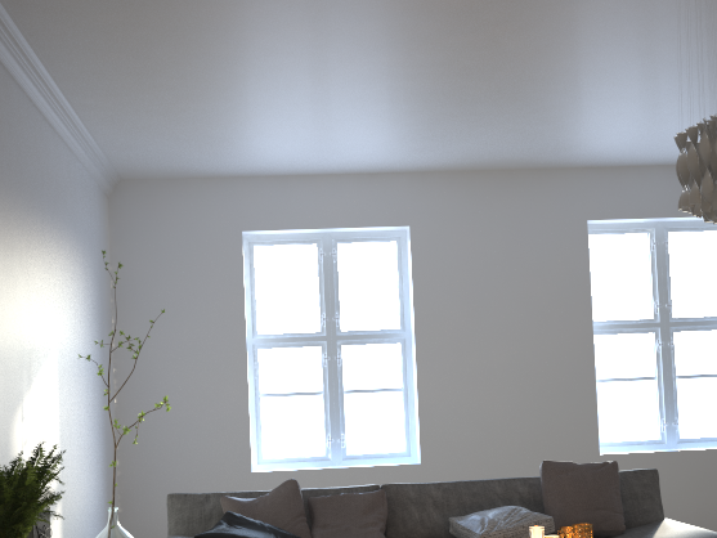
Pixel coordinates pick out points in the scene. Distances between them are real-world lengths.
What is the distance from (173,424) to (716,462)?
394 cm

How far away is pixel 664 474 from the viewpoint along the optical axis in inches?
323

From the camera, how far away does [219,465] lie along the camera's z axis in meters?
7.97

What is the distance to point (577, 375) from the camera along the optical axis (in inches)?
324

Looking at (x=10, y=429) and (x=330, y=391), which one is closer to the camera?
(x=10, y=429)

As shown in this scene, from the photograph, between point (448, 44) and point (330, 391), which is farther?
point (330, 391)

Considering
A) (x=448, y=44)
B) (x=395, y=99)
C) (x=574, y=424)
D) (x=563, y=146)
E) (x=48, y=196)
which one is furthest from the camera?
(x=574, y=424)

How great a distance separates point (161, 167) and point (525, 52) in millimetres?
3138

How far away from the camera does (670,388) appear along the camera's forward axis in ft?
27.9

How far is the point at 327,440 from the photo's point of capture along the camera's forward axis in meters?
8.25

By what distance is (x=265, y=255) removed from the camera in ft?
27.6

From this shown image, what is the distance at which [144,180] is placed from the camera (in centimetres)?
816

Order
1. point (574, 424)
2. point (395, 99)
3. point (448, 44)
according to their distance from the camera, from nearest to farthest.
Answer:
1. point (448, 44)
2. point (395, 99)
3. point (574, 424)

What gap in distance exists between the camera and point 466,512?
5.76 metres

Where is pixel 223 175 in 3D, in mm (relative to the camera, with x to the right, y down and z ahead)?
(-952, -654, 8121)

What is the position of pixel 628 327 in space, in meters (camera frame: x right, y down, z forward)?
(2.03, 0.44, 8.52)

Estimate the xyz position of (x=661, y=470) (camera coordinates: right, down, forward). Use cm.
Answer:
(220, 147, 821)

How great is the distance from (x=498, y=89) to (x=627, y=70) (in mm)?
679

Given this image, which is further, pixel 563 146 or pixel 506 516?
pixel 563 146

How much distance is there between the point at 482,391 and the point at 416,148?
1.86 meters

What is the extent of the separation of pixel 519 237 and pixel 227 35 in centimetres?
379

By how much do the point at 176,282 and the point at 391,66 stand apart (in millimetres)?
3062

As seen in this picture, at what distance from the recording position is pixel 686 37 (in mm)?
5366
